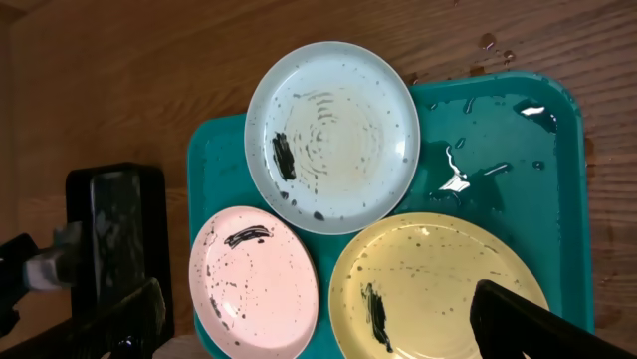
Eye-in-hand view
The yellow-green plate at (x=414, y=262) stays put; if you carried the tray at (x=519, y=156) there, would you move it right or left across the image?
left
In this wrist-camera shot, is the tray at (x=519, y=156) to the right or the left of the white plate at (x=332, y=129)?
right
As the frame is displayed, does the white plate at (x=332, y=129) sit down or up from the yellow-green plate at (x=414, y=262)?
up
Does forward motion of 0.09 m put the gripper's fingertips on the far side of the point level with the yellow-green plate at (x=414, y=262)? Yes or no?
no
Vertically in the image, from the yellow-green plate at (x=414, y=262) to the tray at (x=519, y=156): up or down?
up
Would the gripper fingertips overshoot the tray at (x=519, y=156) given a forward move of 0.09 m? Yes or no?
no
